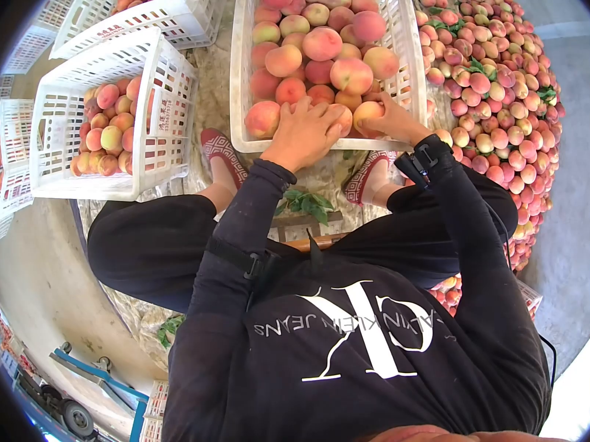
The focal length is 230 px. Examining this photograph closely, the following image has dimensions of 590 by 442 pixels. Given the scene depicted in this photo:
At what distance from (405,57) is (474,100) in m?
0.418

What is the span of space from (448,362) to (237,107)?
0.425 meters

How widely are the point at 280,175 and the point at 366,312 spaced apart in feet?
0.641

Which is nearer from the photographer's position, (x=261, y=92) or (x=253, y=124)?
(x=253, y=124)

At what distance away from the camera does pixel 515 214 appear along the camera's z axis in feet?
0.922

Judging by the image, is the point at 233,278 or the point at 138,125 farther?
the point at 138,125

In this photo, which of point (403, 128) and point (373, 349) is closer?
point (373, 349)

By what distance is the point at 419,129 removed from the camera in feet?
0.991

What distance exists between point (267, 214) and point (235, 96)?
201 millimetres

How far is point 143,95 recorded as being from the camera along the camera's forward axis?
28.8 cm

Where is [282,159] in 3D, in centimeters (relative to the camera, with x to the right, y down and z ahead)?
(-1.7, -8.1, 28.9)

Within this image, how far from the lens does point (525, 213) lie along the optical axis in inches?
20.40

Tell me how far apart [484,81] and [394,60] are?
425 mm

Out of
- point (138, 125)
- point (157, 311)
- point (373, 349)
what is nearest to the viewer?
point (373, 349)

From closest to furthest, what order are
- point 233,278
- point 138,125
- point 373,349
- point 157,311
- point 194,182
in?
point 373,349 → point 233,278 → point 138,125 → point 194,182 → point 157,311

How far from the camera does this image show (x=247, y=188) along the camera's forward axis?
0.285 metres

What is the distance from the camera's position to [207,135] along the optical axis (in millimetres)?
551

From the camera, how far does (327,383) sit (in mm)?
158

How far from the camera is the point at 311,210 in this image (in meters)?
0.686

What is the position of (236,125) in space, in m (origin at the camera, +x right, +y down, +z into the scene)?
(-0.095, -0.152, 0.331)

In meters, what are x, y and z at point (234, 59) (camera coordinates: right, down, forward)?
(-0.105, -0.264, 0.294)

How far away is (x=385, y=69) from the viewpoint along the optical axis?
0.351m

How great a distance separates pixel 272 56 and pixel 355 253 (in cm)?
42.1
